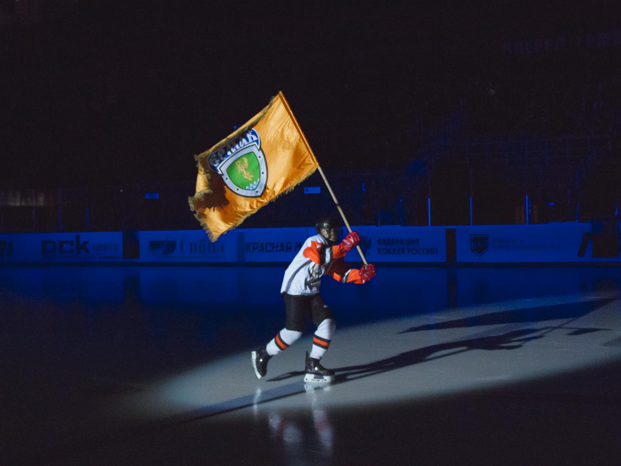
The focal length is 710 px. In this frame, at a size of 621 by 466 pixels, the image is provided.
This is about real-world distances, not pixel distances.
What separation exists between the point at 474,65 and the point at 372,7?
6636 millimetres

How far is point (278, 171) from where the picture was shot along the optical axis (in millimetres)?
8088

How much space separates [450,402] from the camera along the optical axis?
247 inches

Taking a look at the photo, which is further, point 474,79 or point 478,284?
point 474,79

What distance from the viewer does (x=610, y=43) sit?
3169 centimetres

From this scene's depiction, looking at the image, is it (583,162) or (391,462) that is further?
(583,162)

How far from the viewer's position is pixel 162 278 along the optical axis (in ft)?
70.9

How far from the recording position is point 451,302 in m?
14.1

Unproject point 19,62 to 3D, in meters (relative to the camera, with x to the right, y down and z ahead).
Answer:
(-12.24, -7.18, 29.53)

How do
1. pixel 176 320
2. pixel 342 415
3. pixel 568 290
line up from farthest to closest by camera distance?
pixel 568 290 > pixel 176 320 > pixel 342 415

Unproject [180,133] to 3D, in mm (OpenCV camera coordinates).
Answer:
(-6726, -5127, 36399)

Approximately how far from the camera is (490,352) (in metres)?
8.79

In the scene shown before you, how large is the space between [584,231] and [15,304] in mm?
17866

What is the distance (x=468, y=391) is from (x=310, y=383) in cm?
157

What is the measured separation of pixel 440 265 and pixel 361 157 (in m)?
8.99

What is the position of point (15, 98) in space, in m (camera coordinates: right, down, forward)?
(-14.76, -6.73, 35.17)

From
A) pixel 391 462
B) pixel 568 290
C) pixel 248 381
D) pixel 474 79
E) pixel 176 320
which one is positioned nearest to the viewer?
pixel 391 462

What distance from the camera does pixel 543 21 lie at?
31.7m

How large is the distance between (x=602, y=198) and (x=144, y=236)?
58.8 feet

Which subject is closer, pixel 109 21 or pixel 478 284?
pixel 478 284

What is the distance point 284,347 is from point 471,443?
270 centimetres

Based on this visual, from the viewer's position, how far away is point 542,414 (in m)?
5.81

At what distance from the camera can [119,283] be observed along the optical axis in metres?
20.2
